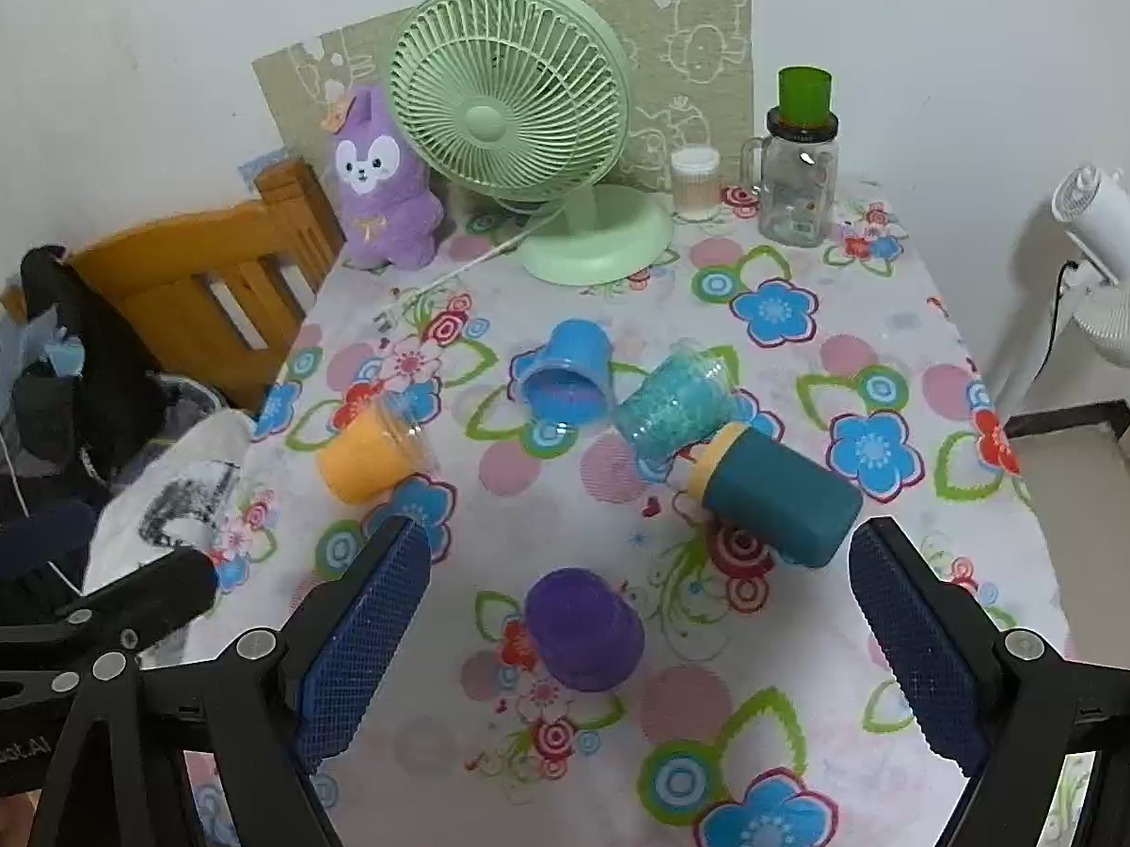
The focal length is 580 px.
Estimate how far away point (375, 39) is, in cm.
53.7
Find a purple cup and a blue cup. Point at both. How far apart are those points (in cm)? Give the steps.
Purple cup: at (587, 633), depth: about 28.6 cm
Blue cup: at (577, 356), depth: about 44.0 cm
Gap across the image: about 15.1 cm
Depth gap = 44.0 - 28.6 = 15.4 cm
Distance = sqrt(gap across the image^2 + depth gap^2) = sqrt(15.1^2 + 15.4^2) = 21.6 cm
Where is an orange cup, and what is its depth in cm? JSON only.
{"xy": [378, 450], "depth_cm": 41.2}
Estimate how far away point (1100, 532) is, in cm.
100.4
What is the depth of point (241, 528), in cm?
43.2
